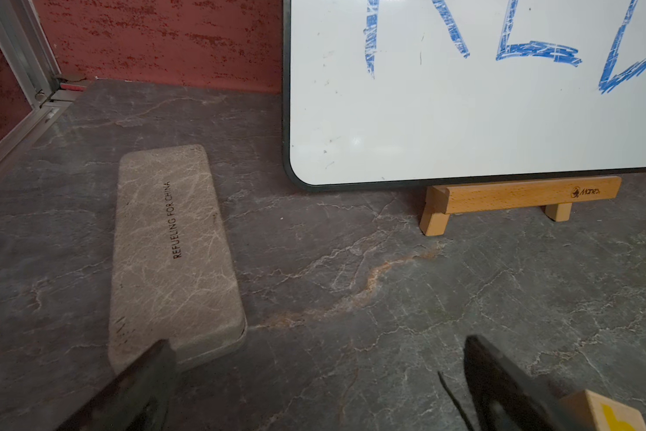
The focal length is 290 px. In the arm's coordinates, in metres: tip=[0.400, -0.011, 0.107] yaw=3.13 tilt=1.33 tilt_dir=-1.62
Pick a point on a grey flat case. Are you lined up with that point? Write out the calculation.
Grey flat case: pixel (174, 252)
Spot straight below the gripper: (294, 430)
Error right in the image ≈ -0.082 m
Error up in the image ≈ 0.074 m
Image right, in the arm's axes = (cos(yaw), sin(yaw)) = (cos(3.13), sin(3.13)) = (-1.000, 0.012)
Image up, in the arm's axes = (-sin(yaw), cos(yaw)) = (-0.012, -1.000)
Move = error right × image right + error up × image up = -0.082 × (-1.000, 0.012) + 0.074 × (-0.012, -1.000) = (0.081, -0.075) m
Goal = tip + move = (0.400, -0.011) + (0.081, -0.075) = (0.481, -0.086) m
Distance to move = √(0.081² + (-0.075)²) = 0.110 m
Lined up (within 0.02 m)? 0.110 ≥ 0.02, so no
